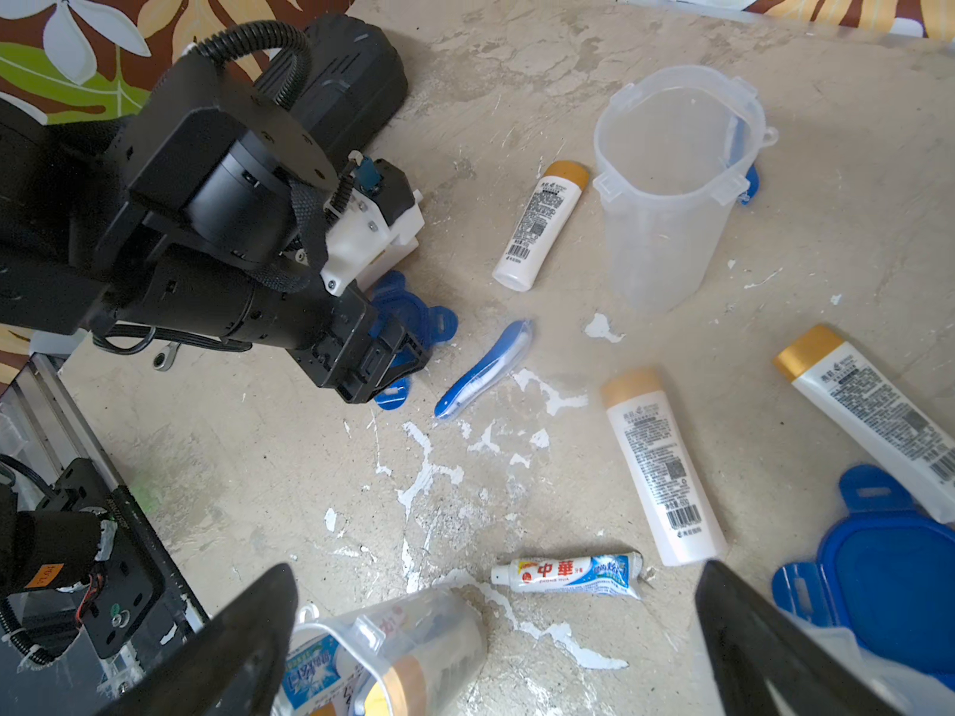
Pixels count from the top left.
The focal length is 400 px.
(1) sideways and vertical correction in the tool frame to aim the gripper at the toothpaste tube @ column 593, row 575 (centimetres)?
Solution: Right 6.5 cm, then down 15.0 cm
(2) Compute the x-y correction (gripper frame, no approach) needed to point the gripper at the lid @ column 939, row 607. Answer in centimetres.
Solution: Right 24.4 cm, then down 12.6 cm
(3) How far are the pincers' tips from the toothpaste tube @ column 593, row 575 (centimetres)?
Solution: 20.0 cm
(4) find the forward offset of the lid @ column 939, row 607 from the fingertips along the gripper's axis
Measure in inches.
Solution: 3.1 in
